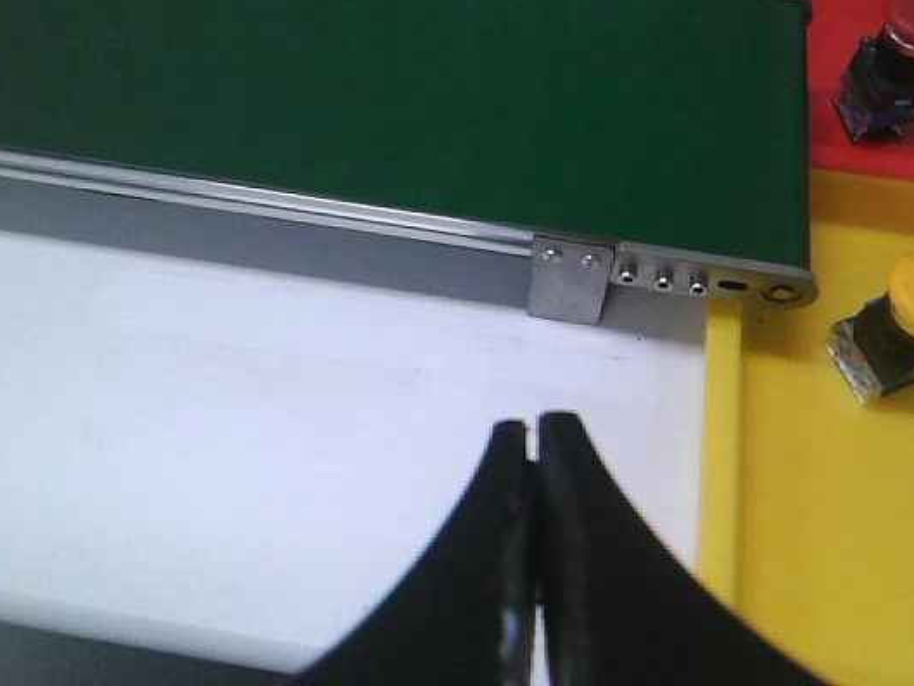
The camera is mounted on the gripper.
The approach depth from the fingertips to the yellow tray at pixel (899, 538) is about 19 centimetres.
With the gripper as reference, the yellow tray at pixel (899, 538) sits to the right.
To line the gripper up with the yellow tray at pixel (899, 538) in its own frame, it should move 15 centimetres right and 16 centimetres down.
